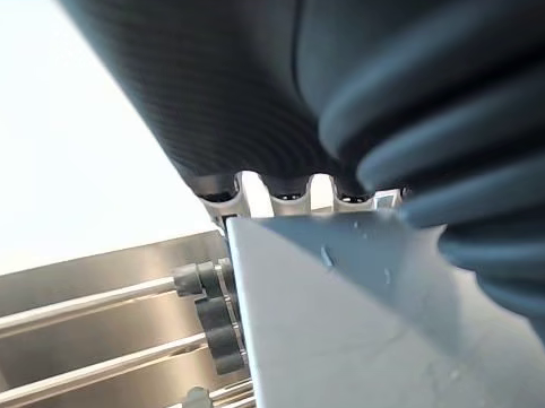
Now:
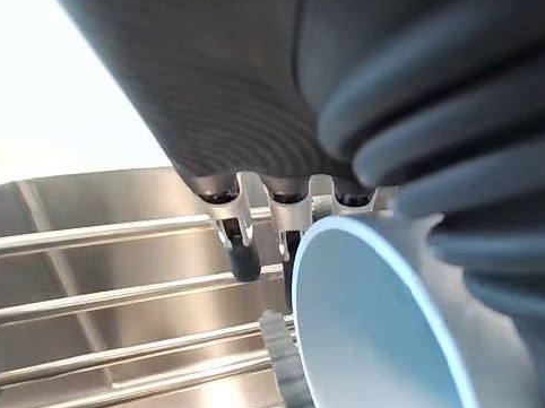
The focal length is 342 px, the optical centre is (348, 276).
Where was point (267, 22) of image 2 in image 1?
on the gripper
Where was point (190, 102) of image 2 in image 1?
on the gripper
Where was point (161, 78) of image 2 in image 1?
on the gripper
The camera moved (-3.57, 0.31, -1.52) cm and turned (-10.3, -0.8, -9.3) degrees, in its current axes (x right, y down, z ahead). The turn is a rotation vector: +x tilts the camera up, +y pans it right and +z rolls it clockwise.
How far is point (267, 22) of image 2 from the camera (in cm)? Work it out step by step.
In image 1: it moves with the camera, so can't triangulate
Depth ≈ 5.3 cm
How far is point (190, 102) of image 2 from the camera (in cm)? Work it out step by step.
In image 1: it moves with the camera, so can't triangulate
Depth ≈ 7.2 cm
